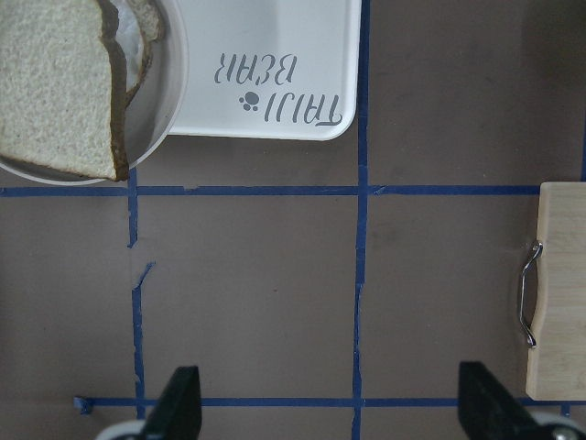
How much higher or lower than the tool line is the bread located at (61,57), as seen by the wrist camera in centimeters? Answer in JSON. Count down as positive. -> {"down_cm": -15.1}
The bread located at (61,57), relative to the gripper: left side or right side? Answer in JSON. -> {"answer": "left"}
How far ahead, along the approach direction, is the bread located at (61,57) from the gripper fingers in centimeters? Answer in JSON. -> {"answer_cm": 13.8}
